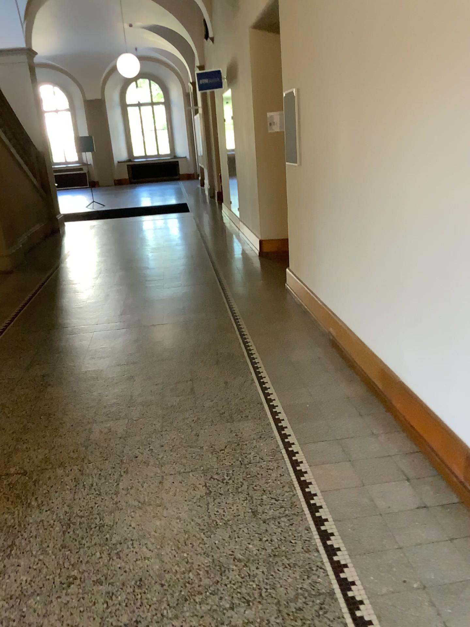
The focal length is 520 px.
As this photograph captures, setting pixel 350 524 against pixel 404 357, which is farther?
pixel 404 357

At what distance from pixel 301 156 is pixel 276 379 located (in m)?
2.01

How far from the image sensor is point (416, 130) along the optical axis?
2318mm

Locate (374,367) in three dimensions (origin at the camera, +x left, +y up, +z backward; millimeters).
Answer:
(-829, -358, -3074)

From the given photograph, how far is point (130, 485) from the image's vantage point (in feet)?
8.04

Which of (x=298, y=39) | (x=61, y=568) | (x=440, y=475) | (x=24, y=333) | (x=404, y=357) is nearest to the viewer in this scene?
(x=61, y=568)

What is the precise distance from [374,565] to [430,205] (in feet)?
4.83

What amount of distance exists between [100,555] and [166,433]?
88 cm

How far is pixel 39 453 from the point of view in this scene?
2770 mm

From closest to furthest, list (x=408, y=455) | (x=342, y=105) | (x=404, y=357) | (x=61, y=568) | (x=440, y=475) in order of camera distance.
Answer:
(x=61, y=568) → (x=440, y=475) → (x=408, y=455) → (x=404, y=357) → (x=342, y=105)

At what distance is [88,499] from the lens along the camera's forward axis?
2.37 metres

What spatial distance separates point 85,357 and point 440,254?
272 cm

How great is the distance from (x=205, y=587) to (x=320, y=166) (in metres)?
2.95

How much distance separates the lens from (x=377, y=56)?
262 cm

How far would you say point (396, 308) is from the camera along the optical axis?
2754 millimetres

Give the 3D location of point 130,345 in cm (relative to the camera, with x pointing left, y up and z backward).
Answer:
(83, -31, -415)

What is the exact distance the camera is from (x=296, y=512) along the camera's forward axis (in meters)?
2.18

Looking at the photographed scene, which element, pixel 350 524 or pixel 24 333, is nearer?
pixel 350 524

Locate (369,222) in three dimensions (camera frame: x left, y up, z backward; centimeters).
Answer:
(-79, 48, -302)

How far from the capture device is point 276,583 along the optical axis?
1.84 m

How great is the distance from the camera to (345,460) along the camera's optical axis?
2500mm

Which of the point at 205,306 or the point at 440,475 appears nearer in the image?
the point at 440,475

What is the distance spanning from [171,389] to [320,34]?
8.24ft
